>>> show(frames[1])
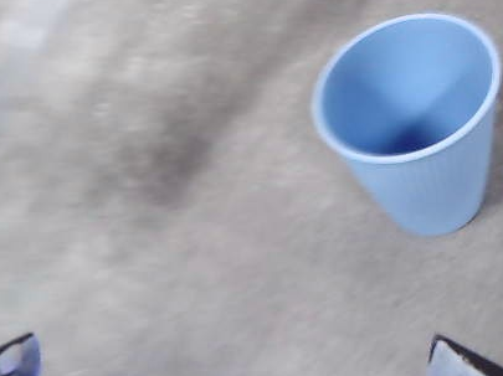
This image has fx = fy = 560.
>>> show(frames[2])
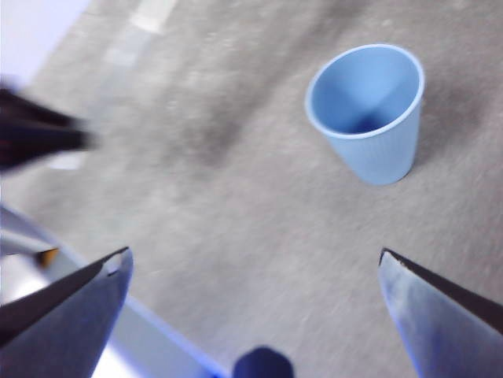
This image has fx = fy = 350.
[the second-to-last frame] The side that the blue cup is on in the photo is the right.
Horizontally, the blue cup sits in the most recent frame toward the right.
